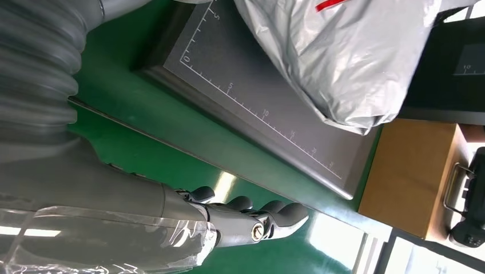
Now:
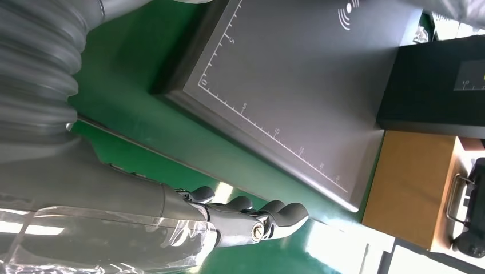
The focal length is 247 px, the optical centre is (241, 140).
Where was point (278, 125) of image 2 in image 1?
[268, 107]
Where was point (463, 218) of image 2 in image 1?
[461, 209]
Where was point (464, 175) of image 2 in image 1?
[463, 164]
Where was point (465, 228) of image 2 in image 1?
[463, 217]
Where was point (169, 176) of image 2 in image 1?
[153, 157]
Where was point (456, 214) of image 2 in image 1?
[455, 204]
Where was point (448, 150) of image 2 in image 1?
[448, 138]
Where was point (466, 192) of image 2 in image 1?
[466, 183]
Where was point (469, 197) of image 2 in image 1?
[467, 189]
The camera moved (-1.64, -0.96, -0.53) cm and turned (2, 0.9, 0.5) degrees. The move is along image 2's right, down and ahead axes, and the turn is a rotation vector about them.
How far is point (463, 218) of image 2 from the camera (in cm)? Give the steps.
In image 1: (461, 209)
Lens distortion: small
With the camera's turn undone = (461, 209) rotated by (-2, -0.9, -0.5) degrees = (457, 215)
Parallax in x = 457 - 463 = -6 px, too small to triangulate
Depth ~ 47.3 cm
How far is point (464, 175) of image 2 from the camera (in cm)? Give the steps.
In image 1: (463, 164)
Lens distortion: small
With the camera's turn undone = (463, 164) rotated by (-2, -0.9, -0.5) degrees = (457, 170)
Parallax in x = 457 - 464 = -7 px, too small to triangulate
Depth ~ 48.1 cm
